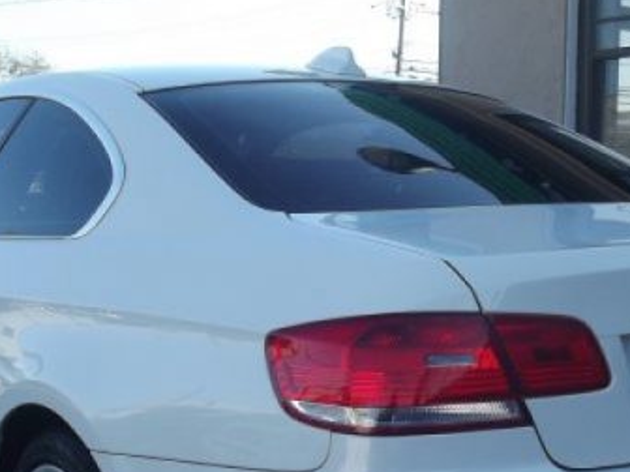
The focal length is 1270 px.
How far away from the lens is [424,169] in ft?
10.0

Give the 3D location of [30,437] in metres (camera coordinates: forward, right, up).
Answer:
(3.02, -0.68, -0.48)

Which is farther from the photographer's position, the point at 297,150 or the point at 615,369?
the point at 297,150

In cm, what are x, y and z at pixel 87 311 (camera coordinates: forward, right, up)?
(282, -51, -17)

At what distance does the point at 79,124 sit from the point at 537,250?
1.40 m

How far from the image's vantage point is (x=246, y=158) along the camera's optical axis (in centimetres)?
294

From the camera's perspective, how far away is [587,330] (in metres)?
2.35

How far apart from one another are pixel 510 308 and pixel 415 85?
159cm

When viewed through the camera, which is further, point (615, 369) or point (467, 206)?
point (467, 206)

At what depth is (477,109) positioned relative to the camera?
369 centimetres

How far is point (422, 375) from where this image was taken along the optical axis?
7.36 ft

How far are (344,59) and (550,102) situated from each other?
5.24 meters

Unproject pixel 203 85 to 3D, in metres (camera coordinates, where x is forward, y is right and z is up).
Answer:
(3.38, -0.29, 0.39)

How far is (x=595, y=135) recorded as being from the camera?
348 inches

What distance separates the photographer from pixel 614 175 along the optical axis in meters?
3.46

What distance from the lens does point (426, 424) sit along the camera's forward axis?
223cm

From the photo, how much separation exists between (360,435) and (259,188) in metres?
0.76

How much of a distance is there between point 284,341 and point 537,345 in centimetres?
46

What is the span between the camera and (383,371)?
2.25 metres

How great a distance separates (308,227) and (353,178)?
42 cm
